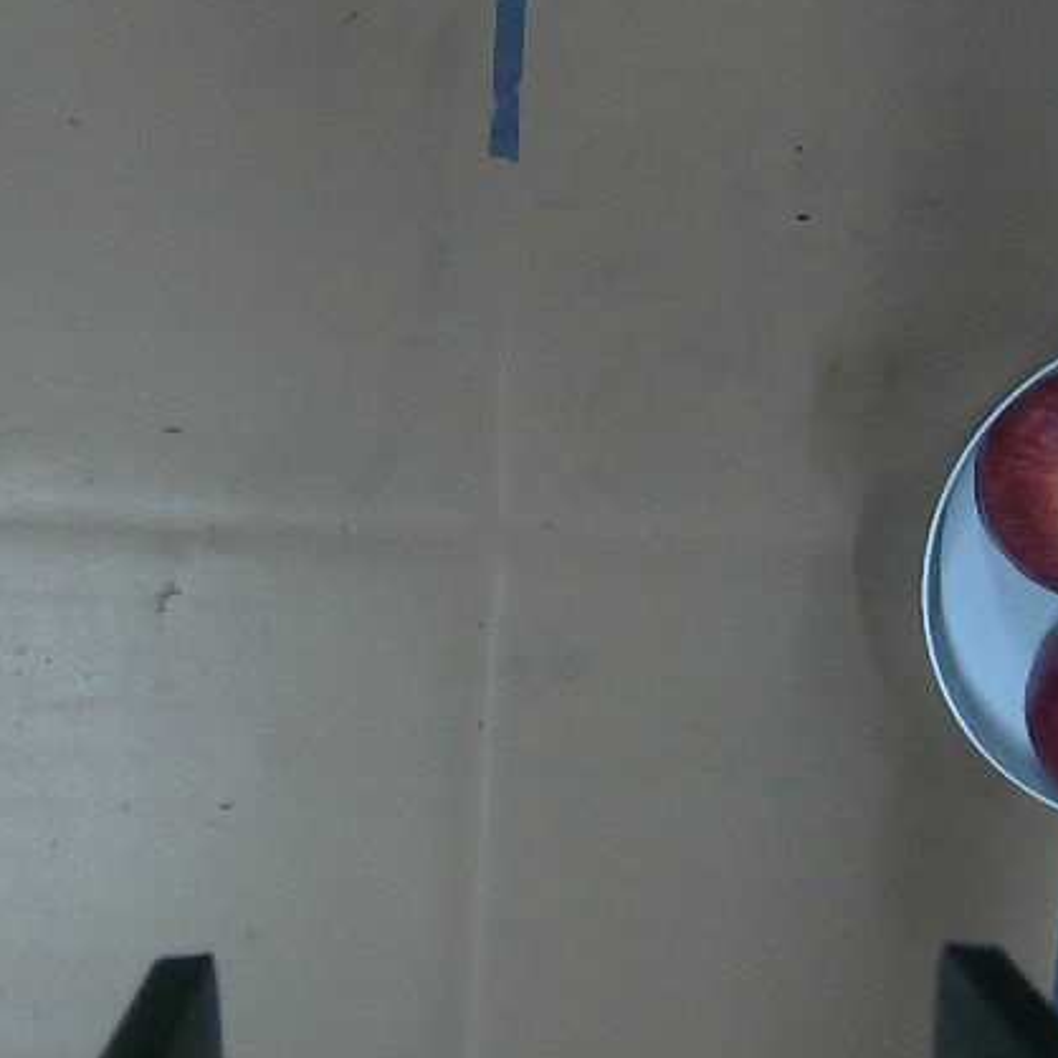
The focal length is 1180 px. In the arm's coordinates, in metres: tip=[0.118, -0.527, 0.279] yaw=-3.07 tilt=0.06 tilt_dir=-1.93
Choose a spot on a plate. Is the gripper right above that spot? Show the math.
Plate: pixel (988, 616)
Spot straight below the gripper: (504, 675)
Offset right in the image ≈ 0.177 m
Offset up in the image ≈ 0.018 m
Image right, in the arm's axes = (cos(yaw), sin(yaw)) = (cos(-3.07), sin(-3.07)) = (-0.997, -0.072)
Image up, in the arm's axes = (-sin(yaw), cos(yaw)) = (0.072, -0.997)
Move = offset right * image right + offset up * image up = 0.177 * (-0.997, -0.072) + 0.018 * (0.072, -0.997) = (-0.175, -0.031) m
New position = tip + move = (0.118, -0.527) + (-0.175, -0.031) = (-0.057, -0.558) m
Length of the move = sqrt((-0.175)^2 + (-0.031)^2) = 0.178 m
Lined up (within 0.02 m)? 0.178 >= 0.02, so no
